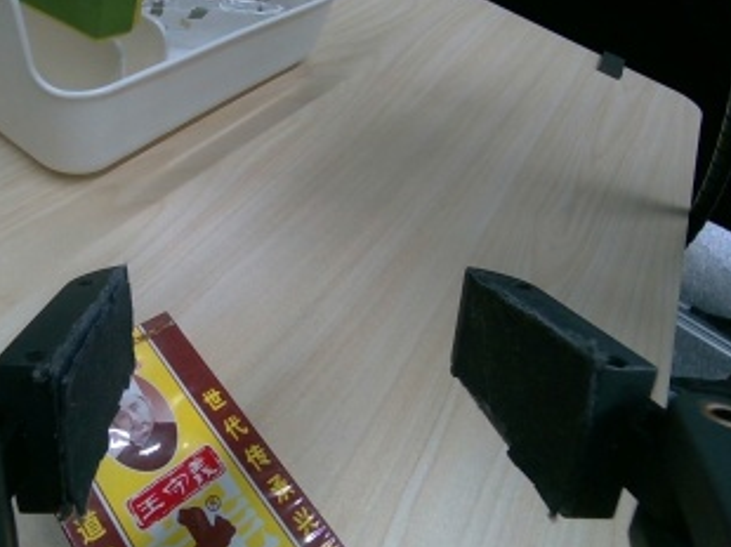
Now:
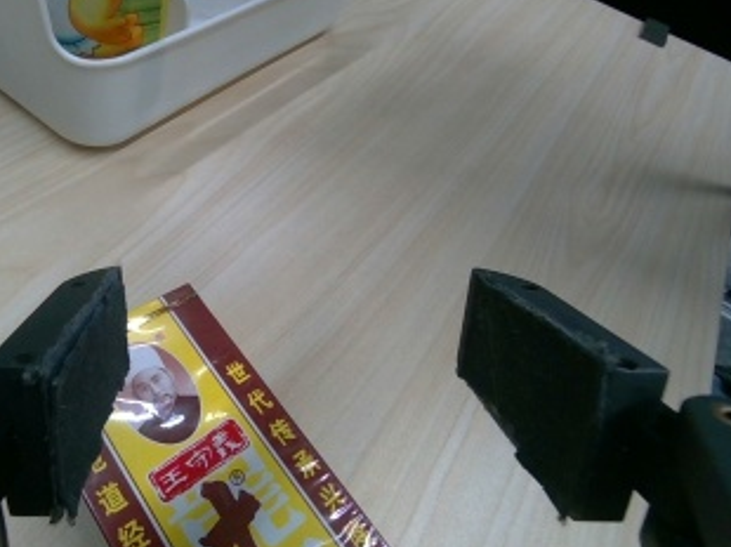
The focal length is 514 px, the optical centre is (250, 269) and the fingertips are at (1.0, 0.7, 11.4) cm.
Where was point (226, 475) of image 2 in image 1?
[203, 501]
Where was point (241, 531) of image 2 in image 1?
out of view
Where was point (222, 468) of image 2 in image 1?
[199, 494]
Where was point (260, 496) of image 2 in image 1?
[236, 521]
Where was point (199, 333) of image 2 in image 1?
[176, 361]
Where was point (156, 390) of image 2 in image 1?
[134, 418]
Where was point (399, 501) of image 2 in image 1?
[372, 522]
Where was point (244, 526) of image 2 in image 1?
out of view
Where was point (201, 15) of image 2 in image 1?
[180, 46]
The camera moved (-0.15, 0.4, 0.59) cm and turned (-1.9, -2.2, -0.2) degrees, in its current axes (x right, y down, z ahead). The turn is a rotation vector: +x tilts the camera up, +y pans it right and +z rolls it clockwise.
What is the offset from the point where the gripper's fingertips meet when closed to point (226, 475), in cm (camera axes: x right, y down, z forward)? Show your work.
In image 1: (203, 501)
Lens distortion: small
Corrected for the turn = (203, 501) rotated by (1.9, 2.2, 0.2) degrees = (223, 480)
Shift in y = 480 - 475 = 5 px, too small to triangulate
Depth ~ 13.7 cm
Right of the camera = (x - centre x) * depth / focal length = (226 - 250) * 13.7 / 514 = -0.6 cm
Down from the camera = (y - centre y) * depth / focal length = (475 - 269) * 13.7 / 514 = 5.5 cm
From the fingertips = (right, down, depth) - fingertips = (-0.6, 5.5, 13.7) - (1.0, 0.7, 11.4) = (-1.6, 4.8, 2.3) cm
Between the fingers? no
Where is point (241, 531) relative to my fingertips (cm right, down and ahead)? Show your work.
In image 1: out of view, so can't triangulate
Depth ~ 13.0 cm
Right of the camera = (x - centre x) * depth / focal length = (241 - 250) * 13.0 / 514 = -0.2 cm
Down from the camera = (y - centre y) * depth / focal length = (531 - 269) * 13.0 / 514 = 6.6 cm
From the fingertips = (right, down, depth) - fingertips = (-0.2, 6.6, 13.0) - (1.0, 0.7, 11.4) = (-1.2, 5.9, 1.6) cm
Between the fingers? no
